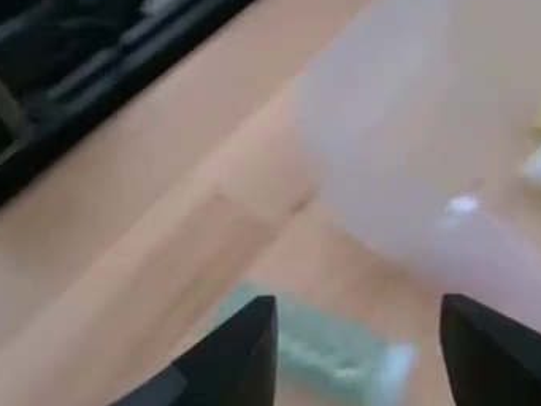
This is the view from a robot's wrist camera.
> Let me know the depth of pixel 38,373. Reply in plain English.
Somewhere near 18.4 centimetres.
> How far is it from pixel 238,233 over to pixel 459,72? Reply in plain English.
It's about 13.1 centimetres.
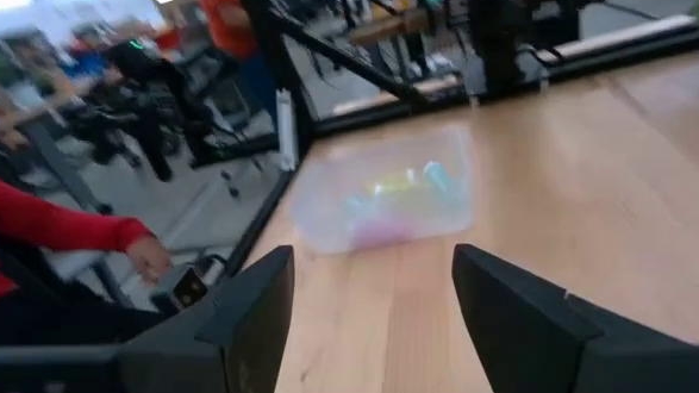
> Let me know the depth of pixel 347,108. Reply in plain English.
Somewhere near 86.7 centimetres.
> How far is it from pixel 506,360 over to pixel 336,281? Reply in plain English.
It's about 30.8 centimetres.
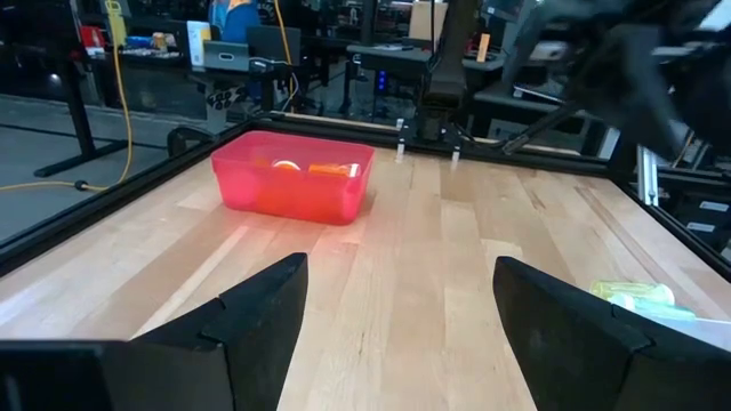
> Let me know the depth of pixel 655,232. Reply in plain English.
Somewhere near 51.8 centimetres.
> How far is it from pixel 621,150 over to pixel 379,371? Reply in plain English.
It's about 66.0 centimetres.
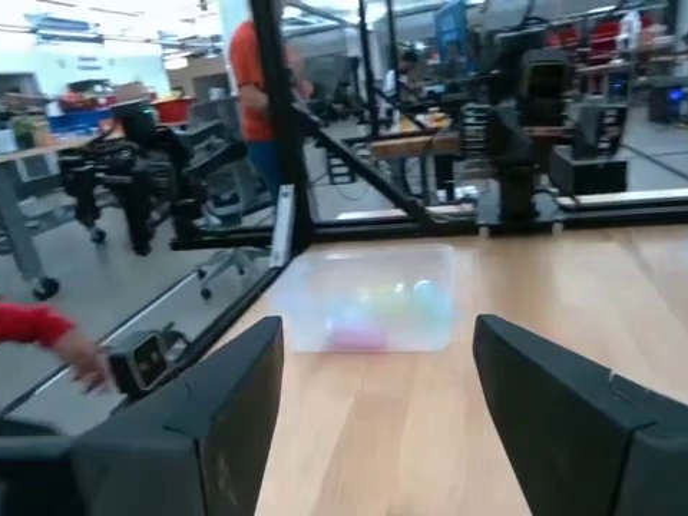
> Let me know the depth of pixel 541,270. Reply in plain English.
Somewhere near 58.2 centimetres.
> How far is it from pixel 384,417 over to pixel 343,313? Reply in plain English.
It's about 14.4 centimetres.
